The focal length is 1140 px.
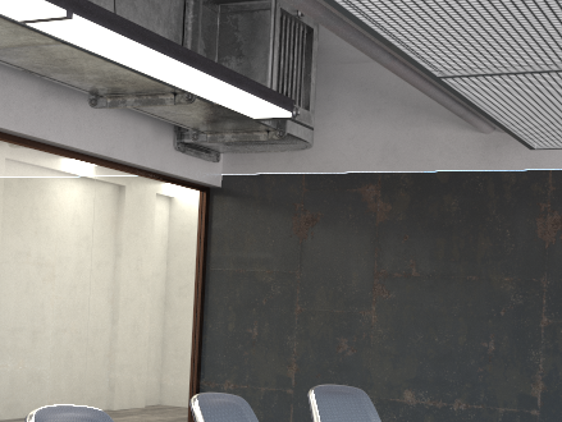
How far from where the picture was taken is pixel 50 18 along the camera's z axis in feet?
13.1

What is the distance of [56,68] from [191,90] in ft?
3.48

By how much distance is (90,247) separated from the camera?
293 inches

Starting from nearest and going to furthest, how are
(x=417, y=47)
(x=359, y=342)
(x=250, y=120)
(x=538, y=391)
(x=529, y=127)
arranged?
1. (x=417, y=47)
2. (x=529, y=127)
3. (x=250, y=120)
4. (x=538, y=391)
5. (x=359, y=342)

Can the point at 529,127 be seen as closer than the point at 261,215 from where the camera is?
Yes

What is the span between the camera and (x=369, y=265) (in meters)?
8.40

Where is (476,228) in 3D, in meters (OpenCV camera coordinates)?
(1.36, 0.13, 8.12)

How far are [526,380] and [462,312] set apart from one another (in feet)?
2.09

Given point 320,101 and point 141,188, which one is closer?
point 141,188

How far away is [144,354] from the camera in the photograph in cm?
810

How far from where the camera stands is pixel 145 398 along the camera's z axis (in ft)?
26.6

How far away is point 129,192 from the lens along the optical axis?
792 centimetres

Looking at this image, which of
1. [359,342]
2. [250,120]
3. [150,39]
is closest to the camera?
[150,39]

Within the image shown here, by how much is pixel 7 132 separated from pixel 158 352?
7.86ft

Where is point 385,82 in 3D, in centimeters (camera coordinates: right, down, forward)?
(76, -93, 850)

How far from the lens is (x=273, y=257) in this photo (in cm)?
871

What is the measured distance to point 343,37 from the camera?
18.3 ft

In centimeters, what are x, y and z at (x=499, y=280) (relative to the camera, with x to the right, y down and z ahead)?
(150, 49, 801)

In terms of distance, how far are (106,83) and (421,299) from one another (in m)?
3.08

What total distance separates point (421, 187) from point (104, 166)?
2298 millimetres

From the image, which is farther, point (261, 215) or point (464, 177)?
point (261, 215)

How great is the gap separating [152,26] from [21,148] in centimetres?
126

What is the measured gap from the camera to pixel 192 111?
7012 mm
